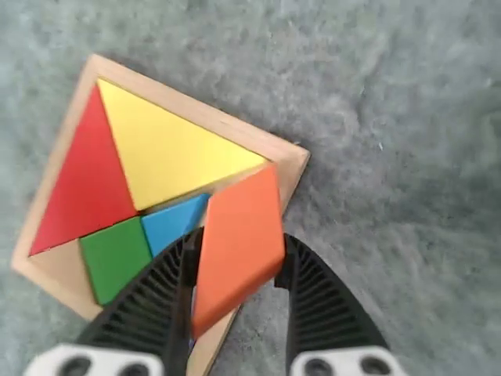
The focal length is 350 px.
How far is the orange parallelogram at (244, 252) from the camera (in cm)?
11.1
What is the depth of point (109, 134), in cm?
17.6
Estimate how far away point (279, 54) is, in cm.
16.2
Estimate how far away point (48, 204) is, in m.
0.188
